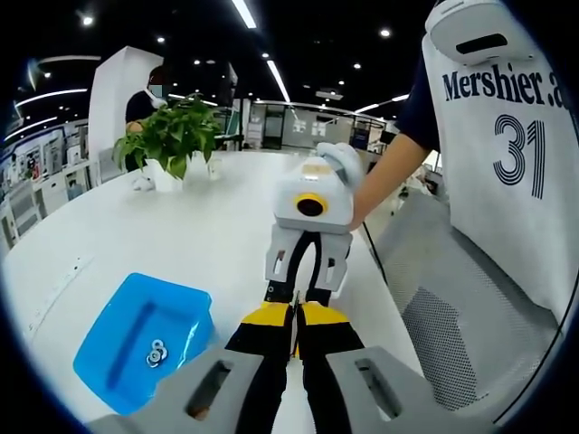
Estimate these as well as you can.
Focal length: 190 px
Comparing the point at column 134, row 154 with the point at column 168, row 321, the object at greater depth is the point at column 134, row 154.
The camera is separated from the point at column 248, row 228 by 41.5 centimeters.
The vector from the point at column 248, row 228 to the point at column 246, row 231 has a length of 1.5 centimeters.
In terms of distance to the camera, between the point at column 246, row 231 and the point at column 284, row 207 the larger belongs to the point at column 246, row 231.
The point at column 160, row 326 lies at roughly 16.5 centimeters from the camera.
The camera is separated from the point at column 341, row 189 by 15.8 centimeters.
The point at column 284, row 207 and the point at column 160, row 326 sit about 21.3 centimeters from each other.
